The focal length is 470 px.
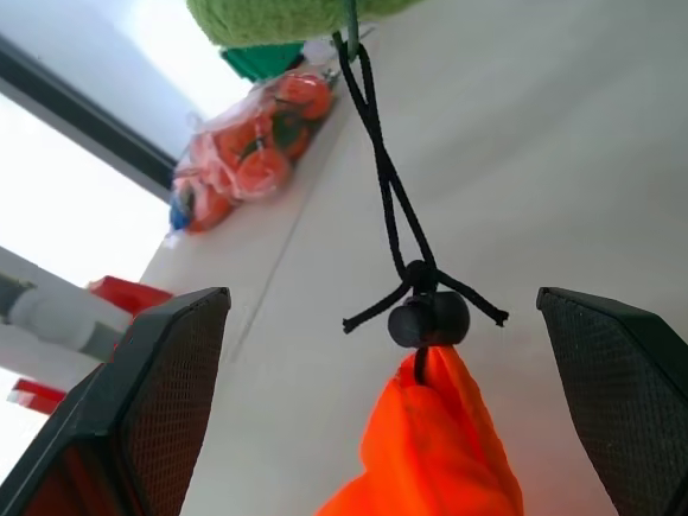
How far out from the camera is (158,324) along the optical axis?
0.240 ft

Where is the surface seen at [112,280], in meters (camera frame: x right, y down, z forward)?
(-0.205, 0.020, 0.410)

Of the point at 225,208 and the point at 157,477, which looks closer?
the point at 157,477

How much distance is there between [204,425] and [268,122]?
1.199ft

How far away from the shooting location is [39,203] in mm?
829

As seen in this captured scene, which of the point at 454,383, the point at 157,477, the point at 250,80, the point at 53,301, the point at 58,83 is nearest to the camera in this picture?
the point at 157,477

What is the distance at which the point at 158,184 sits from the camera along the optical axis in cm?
94.2

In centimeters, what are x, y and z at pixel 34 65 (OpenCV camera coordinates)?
(-55.7, -34.7, 83.8)

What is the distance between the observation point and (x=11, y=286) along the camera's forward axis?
13.70 inches

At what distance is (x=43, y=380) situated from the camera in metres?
0.357

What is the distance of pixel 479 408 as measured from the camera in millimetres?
112

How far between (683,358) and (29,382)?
0.467m

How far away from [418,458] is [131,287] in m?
0.366

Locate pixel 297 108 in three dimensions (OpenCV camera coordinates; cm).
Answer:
(-4.2, -13.5, 42.4)

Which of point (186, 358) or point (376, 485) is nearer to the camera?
point (186, 358)

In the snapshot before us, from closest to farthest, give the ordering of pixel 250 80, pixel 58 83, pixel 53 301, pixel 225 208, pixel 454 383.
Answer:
pixel 454 383 < pixel 53 301 < pixel 225 208 < pixel 250 80 < pixel 58 83

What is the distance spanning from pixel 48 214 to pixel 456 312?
91.5cm

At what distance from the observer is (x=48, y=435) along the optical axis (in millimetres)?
56

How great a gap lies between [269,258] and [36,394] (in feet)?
0.754

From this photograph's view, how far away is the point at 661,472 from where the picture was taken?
0.064 m

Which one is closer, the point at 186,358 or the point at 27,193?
the point at 186,358

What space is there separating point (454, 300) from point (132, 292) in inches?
14.24

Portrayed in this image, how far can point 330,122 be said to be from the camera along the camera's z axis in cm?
43.7
